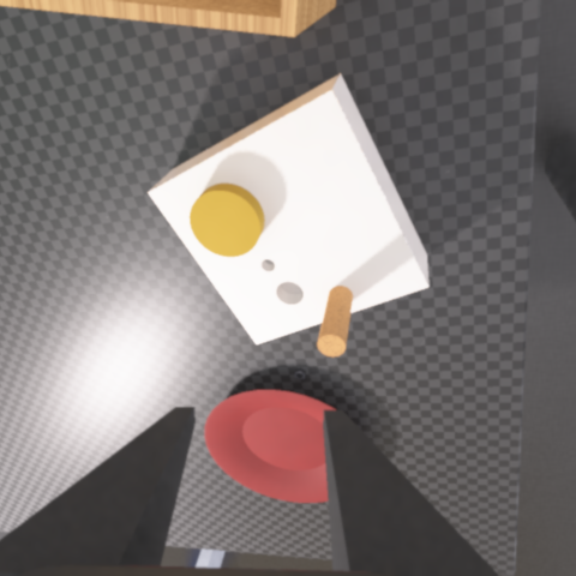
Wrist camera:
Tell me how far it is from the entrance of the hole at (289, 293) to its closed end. 1.4 centimetres
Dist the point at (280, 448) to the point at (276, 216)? 29.9 centimetres
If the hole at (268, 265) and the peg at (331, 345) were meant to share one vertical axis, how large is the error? 5.7 centimetres
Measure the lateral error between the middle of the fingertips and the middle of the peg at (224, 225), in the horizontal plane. 6.7 centimetres
